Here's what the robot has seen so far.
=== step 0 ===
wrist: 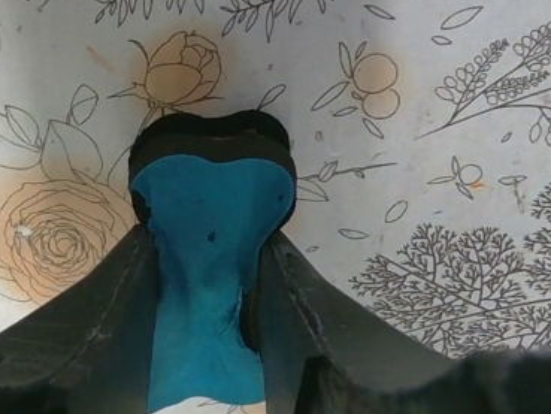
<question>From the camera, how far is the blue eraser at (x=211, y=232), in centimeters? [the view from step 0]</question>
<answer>13.4</answer>
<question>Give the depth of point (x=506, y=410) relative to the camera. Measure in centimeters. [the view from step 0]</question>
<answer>3.4</answer>
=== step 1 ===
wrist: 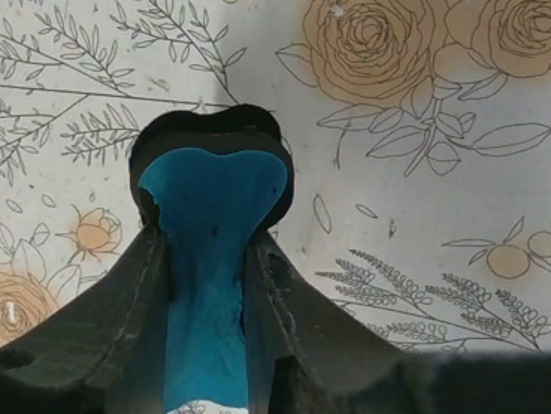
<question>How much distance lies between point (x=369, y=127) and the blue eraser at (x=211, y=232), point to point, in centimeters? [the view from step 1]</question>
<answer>7.9</answer>
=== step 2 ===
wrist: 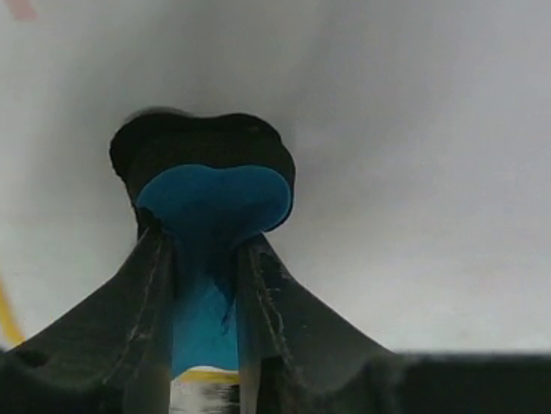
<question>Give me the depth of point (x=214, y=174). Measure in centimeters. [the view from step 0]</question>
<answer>12.9</answer>
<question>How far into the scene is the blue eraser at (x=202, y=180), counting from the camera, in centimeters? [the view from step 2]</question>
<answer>12.7</answer>
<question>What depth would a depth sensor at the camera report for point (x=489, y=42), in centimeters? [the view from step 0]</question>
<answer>14.9</answer>
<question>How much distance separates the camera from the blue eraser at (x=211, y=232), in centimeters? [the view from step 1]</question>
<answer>13.4</answer>
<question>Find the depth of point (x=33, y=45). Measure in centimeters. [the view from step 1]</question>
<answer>21.2</answer>
